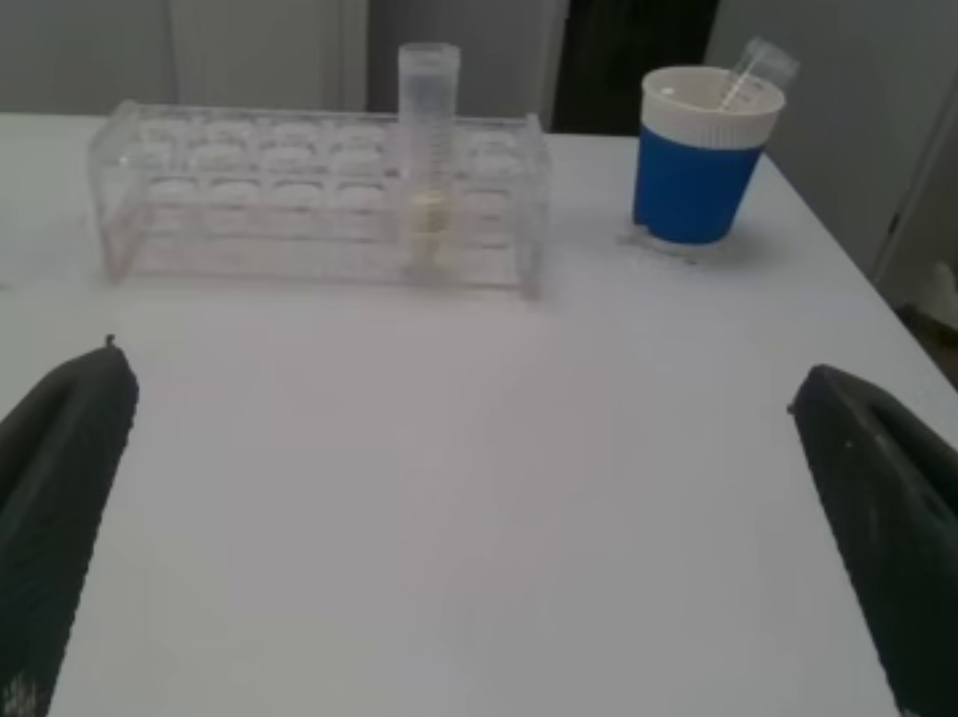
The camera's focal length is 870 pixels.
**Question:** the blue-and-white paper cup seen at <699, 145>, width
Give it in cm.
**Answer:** 6.3 cm

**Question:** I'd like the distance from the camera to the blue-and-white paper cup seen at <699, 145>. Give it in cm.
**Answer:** 47.4 cm

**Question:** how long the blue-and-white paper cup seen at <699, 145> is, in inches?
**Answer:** 4.1 in

